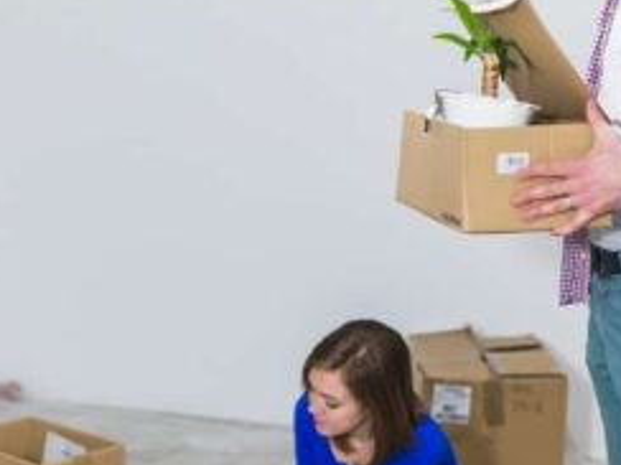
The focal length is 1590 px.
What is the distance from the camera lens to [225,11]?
4.11 meters

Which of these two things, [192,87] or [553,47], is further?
[192,87]

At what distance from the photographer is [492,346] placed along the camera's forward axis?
3.62m

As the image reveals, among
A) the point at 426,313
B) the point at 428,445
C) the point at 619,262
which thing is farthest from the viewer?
the point at 426,313

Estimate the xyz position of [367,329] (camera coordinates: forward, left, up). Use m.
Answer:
(2.42, -0.09, -0.15)

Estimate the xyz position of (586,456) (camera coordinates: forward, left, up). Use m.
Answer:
(3.76, -0.66, -0.54)

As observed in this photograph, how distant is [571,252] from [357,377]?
0.43m

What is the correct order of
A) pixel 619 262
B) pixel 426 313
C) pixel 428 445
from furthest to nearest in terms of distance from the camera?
pixel 426 313 → pixel 428 445 → pixel 619 262

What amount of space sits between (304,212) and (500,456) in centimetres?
103

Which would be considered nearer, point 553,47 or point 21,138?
point 553,47

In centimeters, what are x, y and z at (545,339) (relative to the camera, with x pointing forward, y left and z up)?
(379, -56, -26)

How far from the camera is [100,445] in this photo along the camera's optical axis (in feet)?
8.84

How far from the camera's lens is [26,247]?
4.53 meters

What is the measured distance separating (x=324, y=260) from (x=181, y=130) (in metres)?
0.53

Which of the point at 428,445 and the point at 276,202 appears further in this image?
the point at 276,202

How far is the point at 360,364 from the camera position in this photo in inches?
93.2

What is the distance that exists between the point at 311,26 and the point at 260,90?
0.22 meters

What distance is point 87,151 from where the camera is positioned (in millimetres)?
4373

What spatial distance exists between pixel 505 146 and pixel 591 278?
0.23 m

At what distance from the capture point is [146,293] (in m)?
4.35

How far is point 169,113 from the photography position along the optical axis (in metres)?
4.24

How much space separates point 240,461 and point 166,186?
0.82 metres

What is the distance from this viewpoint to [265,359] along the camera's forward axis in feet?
13.7
